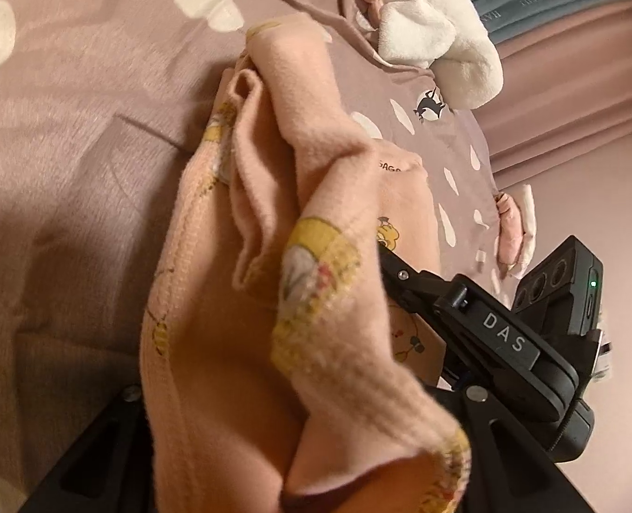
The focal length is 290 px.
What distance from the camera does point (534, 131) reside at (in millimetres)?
1104

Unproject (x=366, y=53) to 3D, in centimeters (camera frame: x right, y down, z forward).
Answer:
(8.4, -32.1, 36.2)

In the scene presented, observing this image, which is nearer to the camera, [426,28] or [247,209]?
[247,209]

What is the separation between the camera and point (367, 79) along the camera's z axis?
0.326 m

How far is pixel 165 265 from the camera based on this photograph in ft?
0.235

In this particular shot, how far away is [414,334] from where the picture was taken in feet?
0.407

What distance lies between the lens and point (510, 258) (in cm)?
71.0

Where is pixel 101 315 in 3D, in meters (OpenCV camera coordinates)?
(-0.058, 0.017, 0.060)

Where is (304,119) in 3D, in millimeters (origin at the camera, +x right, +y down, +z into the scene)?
(-4, -45, 87)

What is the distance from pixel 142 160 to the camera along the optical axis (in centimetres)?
8.1

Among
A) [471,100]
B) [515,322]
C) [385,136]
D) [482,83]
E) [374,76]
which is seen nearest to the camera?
[515,322]

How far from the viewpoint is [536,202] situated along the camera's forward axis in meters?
1.272

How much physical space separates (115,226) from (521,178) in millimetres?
1933

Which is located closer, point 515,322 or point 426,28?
point 515,322

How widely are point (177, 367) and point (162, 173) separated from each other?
0.065 m

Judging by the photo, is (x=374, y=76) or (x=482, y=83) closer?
(x=374, y=76)

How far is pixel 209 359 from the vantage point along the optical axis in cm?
7.1

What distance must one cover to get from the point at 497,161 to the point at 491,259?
1.103 meters

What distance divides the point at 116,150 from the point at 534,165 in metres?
1.906

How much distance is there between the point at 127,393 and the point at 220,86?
13.4 cm

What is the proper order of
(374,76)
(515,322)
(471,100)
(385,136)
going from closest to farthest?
(515,322)
(385,136)
(374,76)
(471,100)

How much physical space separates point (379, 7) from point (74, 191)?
544mm

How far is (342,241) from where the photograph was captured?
0.069m
